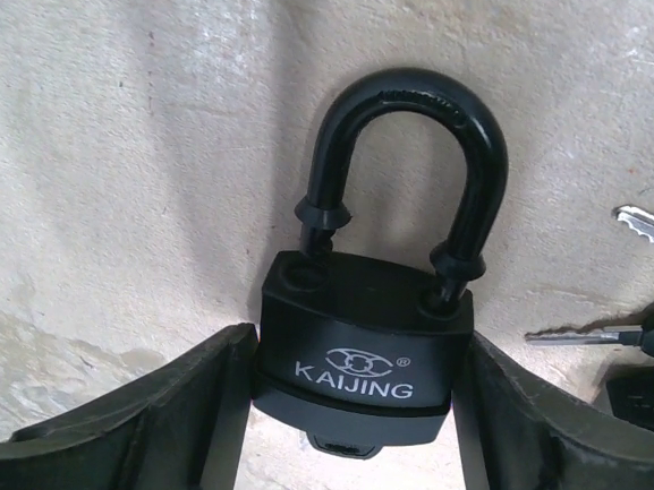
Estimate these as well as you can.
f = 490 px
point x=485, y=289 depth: 13cm
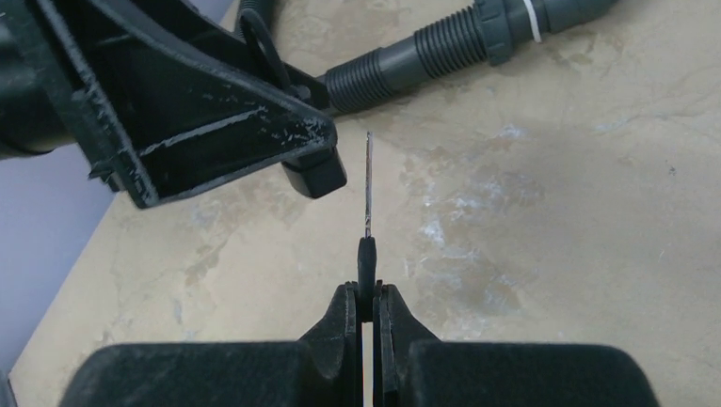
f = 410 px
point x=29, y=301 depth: 65cm
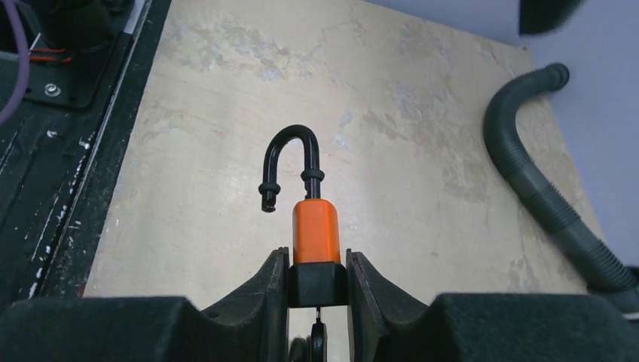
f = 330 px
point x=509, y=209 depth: 49cm
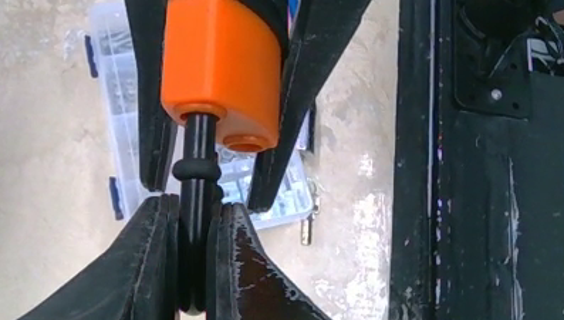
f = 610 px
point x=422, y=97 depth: 56cm
